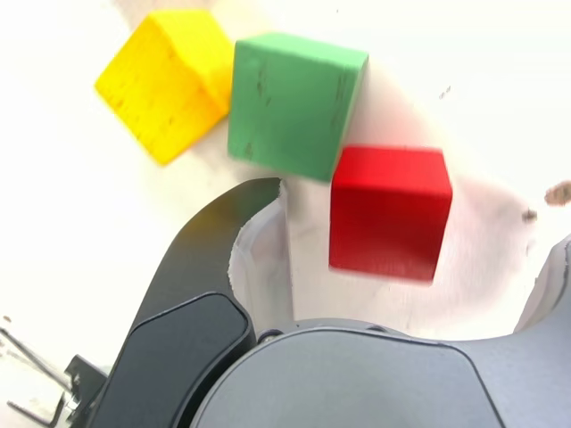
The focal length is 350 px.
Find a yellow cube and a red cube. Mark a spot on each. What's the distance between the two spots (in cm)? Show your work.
Yellow cube: at (165, 81), depth ≈ 12.0 cm
Red cube: at (388, 210), depth ≈ 12.1 cm
Offset across the image ≈ 8.9 cm
Depth offset = 12.1 - 12.0 = 0.1 cm
Straight-line distance = sqrt(offset across the image^2 + depth offset^2) = sqrt(8.9^2 + 0.1^2) = 8.9 cm
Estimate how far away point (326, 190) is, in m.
0.169
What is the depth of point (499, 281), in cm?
16.8
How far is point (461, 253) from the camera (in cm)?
16.6
